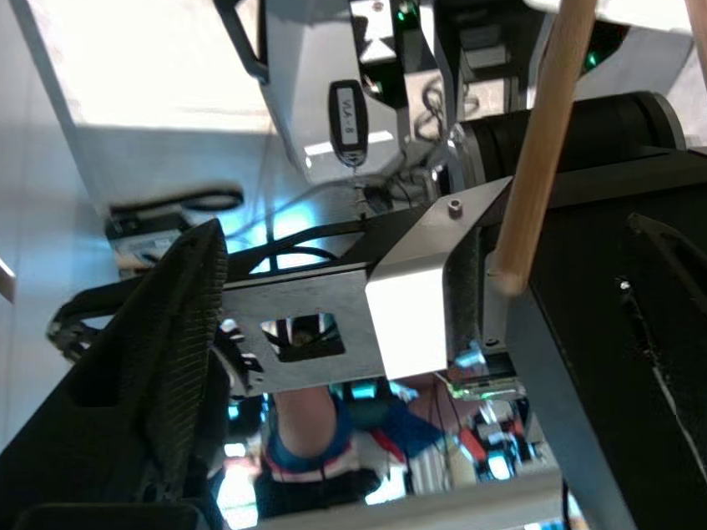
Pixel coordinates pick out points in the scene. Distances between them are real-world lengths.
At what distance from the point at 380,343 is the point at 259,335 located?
0.285ft

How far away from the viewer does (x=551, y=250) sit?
12.57 inches

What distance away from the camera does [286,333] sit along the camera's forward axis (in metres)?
0.412

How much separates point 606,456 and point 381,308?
0.164 m

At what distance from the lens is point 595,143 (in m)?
0.387

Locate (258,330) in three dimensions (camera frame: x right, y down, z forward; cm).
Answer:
(-6.7, 4.7, 38.7)

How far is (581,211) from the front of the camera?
13.09 inches

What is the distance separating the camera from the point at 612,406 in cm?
26.5

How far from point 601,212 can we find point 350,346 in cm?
19.5

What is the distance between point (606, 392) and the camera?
10.62 inches

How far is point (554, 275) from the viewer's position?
312 millimetres

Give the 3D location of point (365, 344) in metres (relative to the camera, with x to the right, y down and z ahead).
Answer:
(0.009, 0.058, 0.396)

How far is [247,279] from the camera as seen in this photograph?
0.358 meters

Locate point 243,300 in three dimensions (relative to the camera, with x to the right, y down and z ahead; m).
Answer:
(-0.073, 0.024, 0.365)

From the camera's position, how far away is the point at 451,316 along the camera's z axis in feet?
1.226

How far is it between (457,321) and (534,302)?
0.265 ft

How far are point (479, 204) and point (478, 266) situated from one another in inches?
1.68
